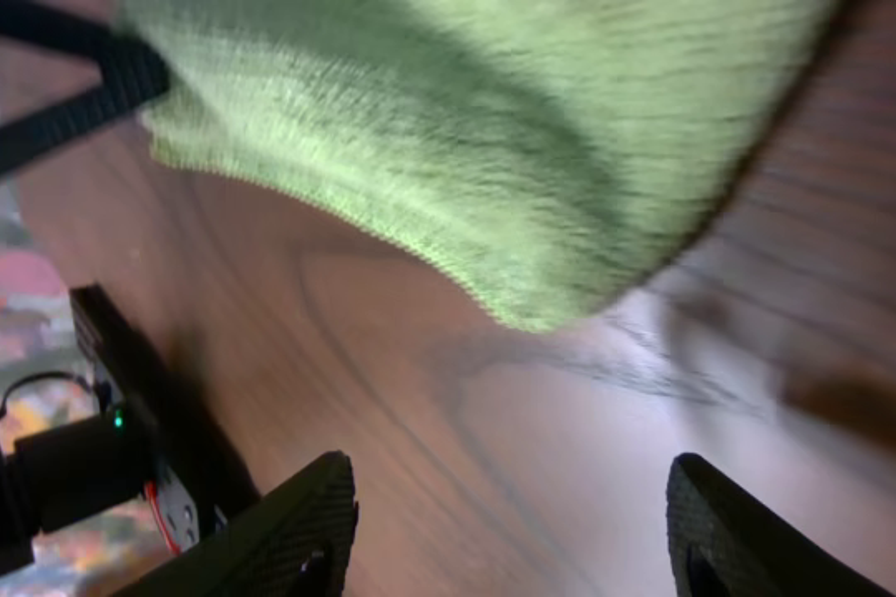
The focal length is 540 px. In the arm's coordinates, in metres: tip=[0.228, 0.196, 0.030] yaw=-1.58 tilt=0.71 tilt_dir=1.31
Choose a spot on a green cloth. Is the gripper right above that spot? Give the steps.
Green cloth: pixel (520, 133)
Where the gripper would land: (627, 405)
Gap right in the picture ~ -0.025 m
Gap up in the picture ~ 0.062 m
Picture right, in the arm's axes = (cos(yaw), sin(yaw)) = (cos(-1.58), sin(-1.58)) = (-0.009, -1.000)
Picture up, in the arm's axes = (-sin(yaw), cos(yaw)) = (1.000, -0.009)
Move = gap right * picture right + gap up * picture up = -0.025 * (-0.009, -1.000) + 0.062 * (1.000, -0.009) = (0.062, 0.024) m
New position = tip + move = (0.228, 0.196) + (0.062, 0.024) = (0.290, 0.220) m
Distance to move = sqrt(0.062**2 + 0.024**2) = 0.066 m
Lined up (within 0.02 m)? 0.066 >= 0.02, so no
